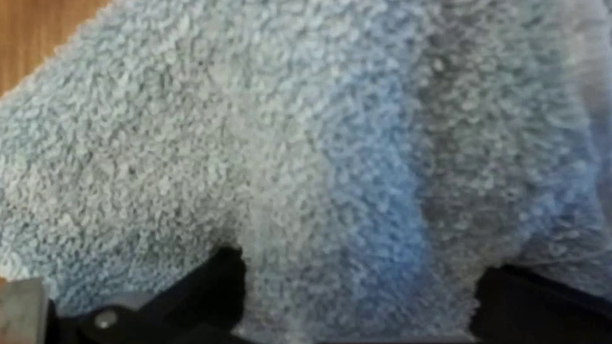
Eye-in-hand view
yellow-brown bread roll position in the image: no yellow-brown bread roll visible
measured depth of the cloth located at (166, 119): 12.4cm
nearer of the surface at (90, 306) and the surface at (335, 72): the surface at (335, 72)
